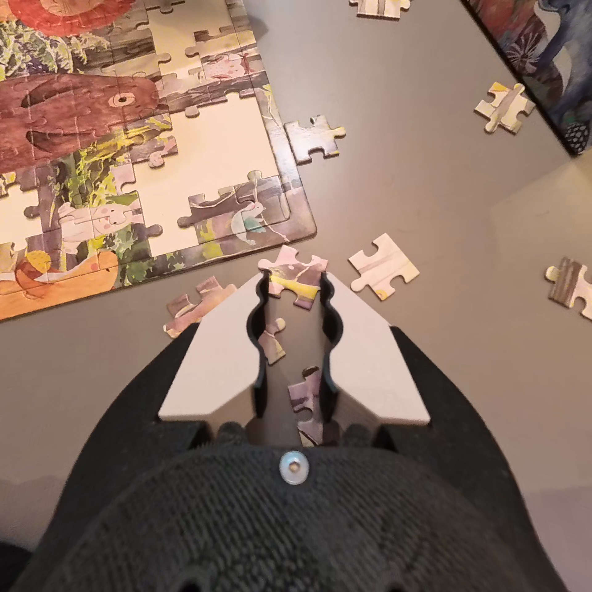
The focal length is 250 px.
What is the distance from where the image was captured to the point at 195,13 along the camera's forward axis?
7.76 inches

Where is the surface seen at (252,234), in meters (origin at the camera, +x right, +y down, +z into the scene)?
(-0.028, -0.040, 0.162)

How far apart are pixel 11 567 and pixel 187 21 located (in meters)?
0.36

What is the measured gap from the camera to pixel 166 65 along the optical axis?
18.8cm

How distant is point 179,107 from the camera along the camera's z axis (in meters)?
0.18

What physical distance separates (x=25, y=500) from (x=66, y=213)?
6.51 inches

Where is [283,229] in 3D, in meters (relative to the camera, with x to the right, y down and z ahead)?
(-0.008, -0.043, 0.162)

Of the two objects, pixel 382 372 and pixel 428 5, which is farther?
pixel 428 5

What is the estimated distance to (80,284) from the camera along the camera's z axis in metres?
0.15

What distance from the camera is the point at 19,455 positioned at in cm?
13.5

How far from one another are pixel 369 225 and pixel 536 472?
168mm

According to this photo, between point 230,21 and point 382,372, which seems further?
point 230,21

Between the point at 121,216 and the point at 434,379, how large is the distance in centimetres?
19.5

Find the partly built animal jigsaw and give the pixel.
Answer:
(224,141)

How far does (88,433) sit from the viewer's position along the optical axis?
138mm

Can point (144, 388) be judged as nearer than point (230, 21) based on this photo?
Yes

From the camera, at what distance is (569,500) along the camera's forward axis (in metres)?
0.13

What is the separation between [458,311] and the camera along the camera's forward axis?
15.4 cm
